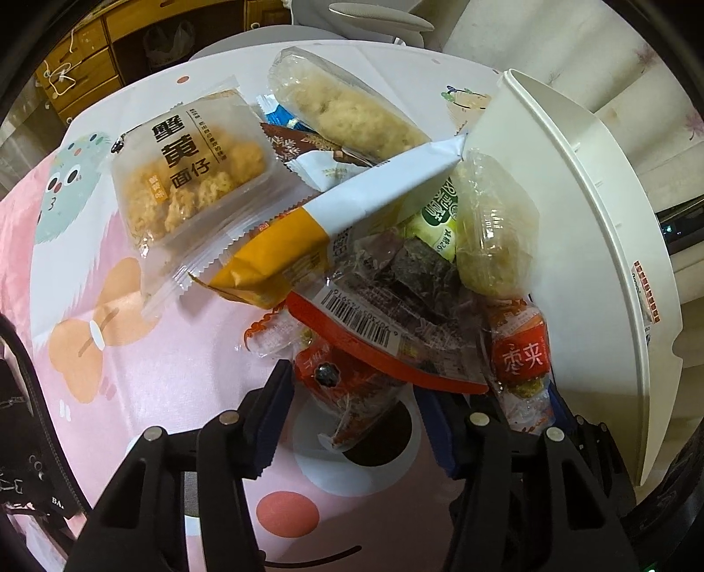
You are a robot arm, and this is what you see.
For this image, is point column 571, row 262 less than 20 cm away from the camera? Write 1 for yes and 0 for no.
1
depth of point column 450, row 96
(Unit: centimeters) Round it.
about 21 cm
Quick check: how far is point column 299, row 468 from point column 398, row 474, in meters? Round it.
about 0.06 m
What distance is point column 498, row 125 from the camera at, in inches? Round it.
about 4 in
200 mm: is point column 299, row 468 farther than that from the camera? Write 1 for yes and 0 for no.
0
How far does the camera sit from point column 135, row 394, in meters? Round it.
about 0.11 m
